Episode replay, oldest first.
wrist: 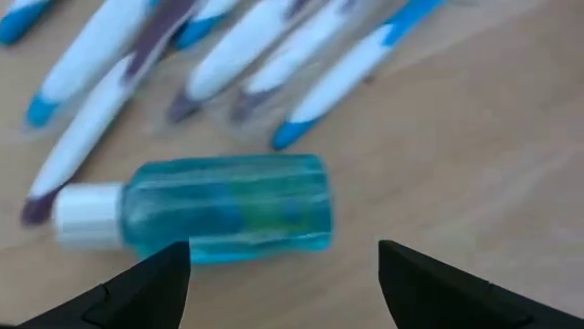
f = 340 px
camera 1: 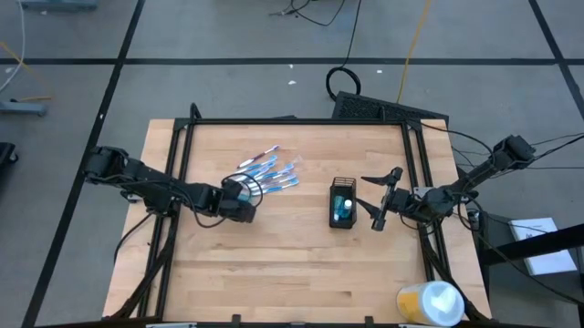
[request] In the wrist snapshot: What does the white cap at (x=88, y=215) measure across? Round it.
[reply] 2 centimeters
